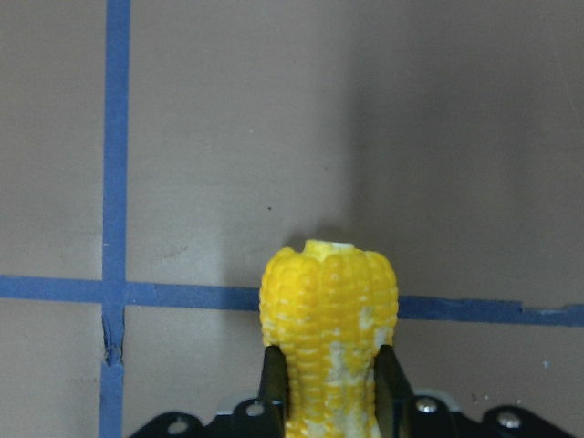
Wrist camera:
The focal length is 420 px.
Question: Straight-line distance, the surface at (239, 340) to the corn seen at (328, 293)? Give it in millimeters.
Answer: 66 mm.

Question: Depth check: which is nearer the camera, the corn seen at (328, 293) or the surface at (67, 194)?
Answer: The corn seen at (328, 293).

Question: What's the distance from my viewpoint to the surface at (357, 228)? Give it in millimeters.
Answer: 181 mm.

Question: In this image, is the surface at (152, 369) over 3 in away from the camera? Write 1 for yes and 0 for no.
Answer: 1

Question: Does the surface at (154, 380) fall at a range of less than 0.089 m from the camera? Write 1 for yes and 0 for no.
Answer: 0

